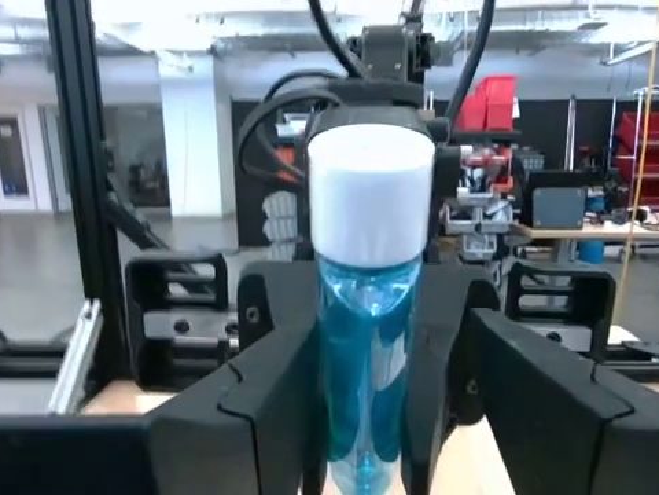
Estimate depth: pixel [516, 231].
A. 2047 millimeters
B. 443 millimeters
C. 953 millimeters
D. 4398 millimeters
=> A.
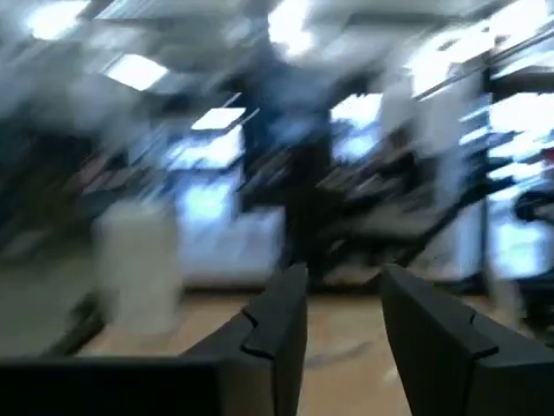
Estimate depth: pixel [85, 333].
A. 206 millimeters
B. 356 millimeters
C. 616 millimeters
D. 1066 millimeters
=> C.
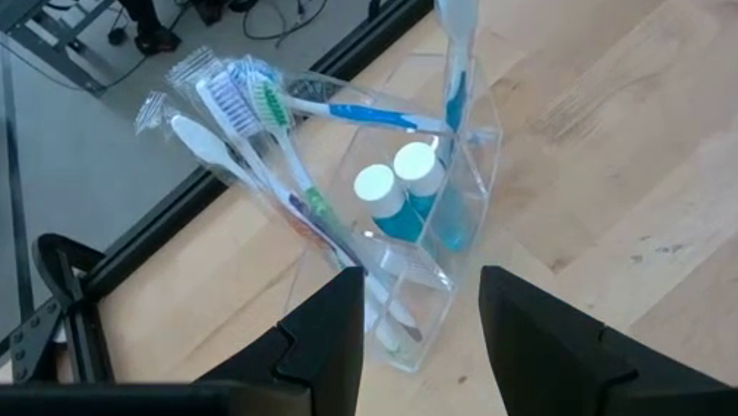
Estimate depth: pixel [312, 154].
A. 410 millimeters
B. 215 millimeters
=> A.
